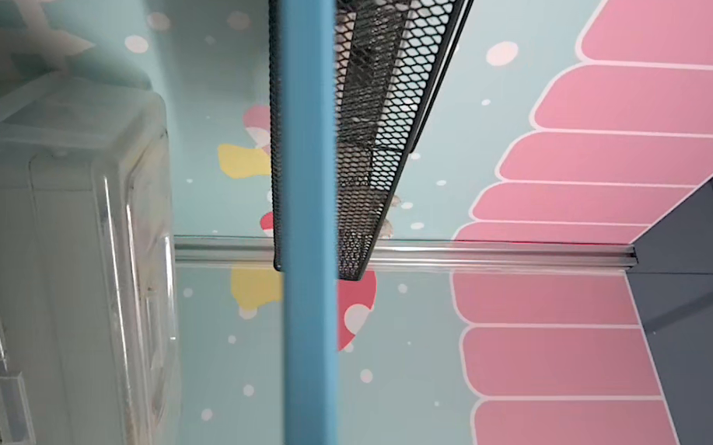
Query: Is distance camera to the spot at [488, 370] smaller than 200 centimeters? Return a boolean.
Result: True
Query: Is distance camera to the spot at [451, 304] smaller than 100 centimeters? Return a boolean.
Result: True
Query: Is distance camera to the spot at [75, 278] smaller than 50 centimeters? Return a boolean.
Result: True
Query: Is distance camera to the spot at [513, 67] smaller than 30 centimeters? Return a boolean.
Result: False
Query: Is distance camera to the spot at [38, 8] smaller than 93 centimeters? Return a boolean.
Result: True
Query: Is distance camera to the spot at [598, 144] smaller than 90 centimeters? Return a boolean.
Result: True
